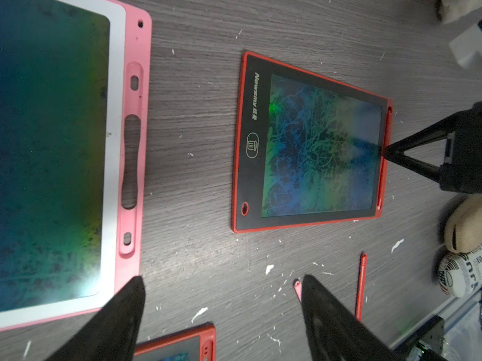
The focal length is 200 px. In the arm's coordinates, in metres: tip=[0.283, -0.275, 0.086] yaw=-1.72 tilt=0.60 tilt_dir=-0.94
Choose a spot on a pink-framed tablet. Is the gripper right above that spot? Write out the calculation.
Pink-framed tablet: pixel (143, 94)
Going straight down, the gripper lands at: (178, 240)
Offset right in the image ≈ -0.023 m
Offset up in the image ≈ 0.100 m
Image right, in the arm's axes = (cos(yaw), sin(yaw)) = (cos(-1.72), sin(-1.72)) = (-0.149, -0.989)
Image up, in the arm's axes = (-sin(yaw), cos(yaw)) = (0.989, -0.149)
Move = offset right × image right + offset up × image up = -0.023 × (-0.149, -0.989) + 0.100 × (0.989, -0.149) = (0.102, 0.008) m
Goal = tip + move = (0.283, -0.275) + (0.102, 0.008) = (0.385, -0.267) m
Length of the move = √(0.102² + 0.008²) = 0.102 m
Lined up (within 0.02 m)? 0.102 ≥ 0.02, so no
